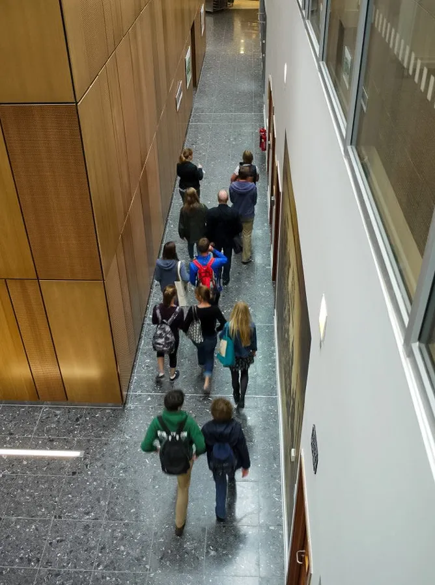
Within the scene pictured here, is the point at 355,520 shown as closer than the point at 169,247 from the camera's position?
Yes

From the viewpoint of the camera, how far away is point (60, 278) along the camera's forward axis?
6086 mm

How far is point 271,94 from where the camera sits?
35.3 ft

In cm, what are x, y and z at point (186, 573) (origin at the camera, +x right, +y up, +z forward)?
(-30, -271, 534)

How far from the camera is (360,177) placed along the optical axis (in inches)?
102

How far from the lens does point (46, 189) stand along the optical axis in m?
5.47

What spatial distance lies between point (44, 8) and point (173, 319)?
360 cm

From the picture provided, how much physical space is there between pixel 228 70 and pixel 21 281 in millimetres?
14409

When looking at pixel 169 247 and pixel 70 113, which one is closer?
pixel 70 113

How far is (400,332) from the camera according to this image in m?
1.83

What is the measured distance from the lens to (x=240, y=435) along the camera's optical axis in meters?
5.22

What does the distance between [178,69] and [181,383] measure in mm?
7877

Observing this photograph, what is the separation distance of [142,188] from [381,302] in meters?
6.63

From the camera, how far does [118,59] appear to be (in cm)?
646

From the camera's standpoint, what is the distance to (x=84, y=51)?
5.12 meters

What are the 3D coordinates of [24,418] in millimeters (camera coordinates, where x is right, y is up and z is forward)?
(-2426, -1583, 6965)

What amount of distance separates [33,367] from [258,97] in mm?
11879

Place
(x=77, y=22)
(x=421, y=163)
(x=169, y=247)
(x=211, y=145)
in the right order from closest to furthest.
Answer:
(x=421, y=163), (x=77, y=22), (x=169, y=247), (x=211, y=145)

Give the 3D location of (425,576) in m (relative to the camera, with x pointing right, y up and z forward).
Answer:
(0.55, -0.75, 1.46)

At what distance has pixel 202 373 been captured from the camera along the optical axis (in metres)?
7.49

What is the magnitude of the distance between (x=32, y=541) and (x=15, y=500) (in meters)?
0.57

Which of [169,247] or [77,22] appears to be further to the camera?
[169,247]

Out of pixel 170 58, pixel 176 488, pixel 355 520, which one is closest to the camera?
pixel 355 520
